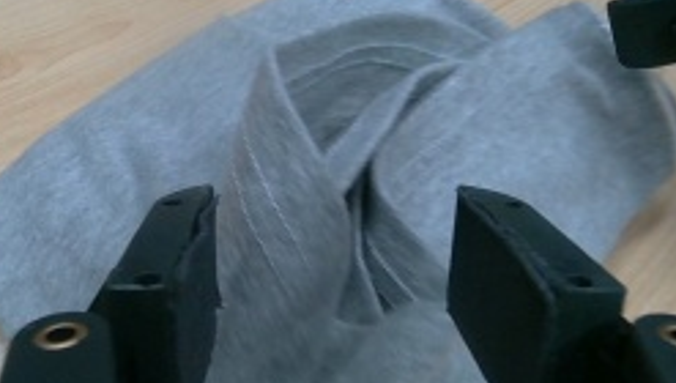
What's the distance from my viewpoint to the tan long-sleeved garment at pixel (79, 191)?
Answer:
I can't see the tan long-sleeved garment here.
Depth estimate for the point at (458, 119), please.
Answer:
It's roughly 7.3 inches from the lens.
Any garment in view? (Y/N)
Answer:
Y
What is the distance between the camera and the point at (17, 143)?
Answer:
8.6 inches.
